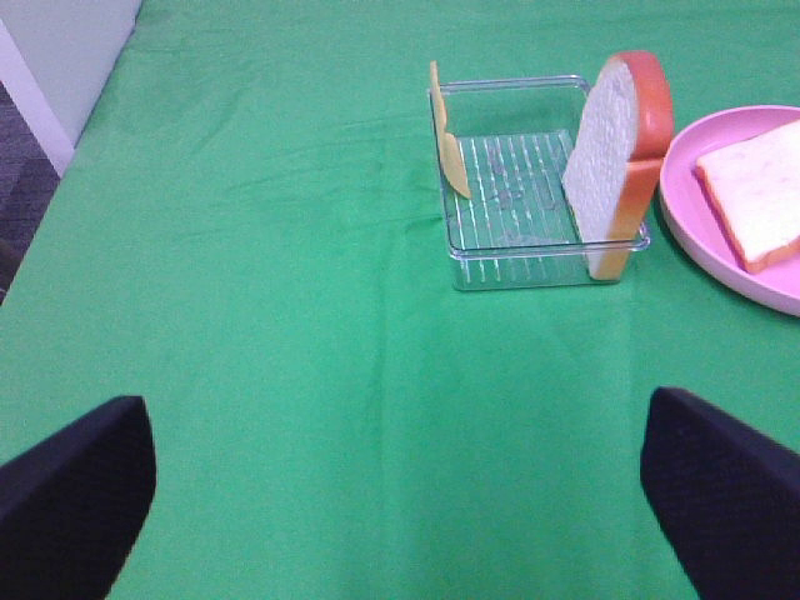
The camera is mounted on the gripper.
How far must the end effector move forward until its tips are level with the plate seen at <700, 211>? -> About 36.3 centimetres.
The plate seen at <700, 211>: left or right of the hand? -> Right.
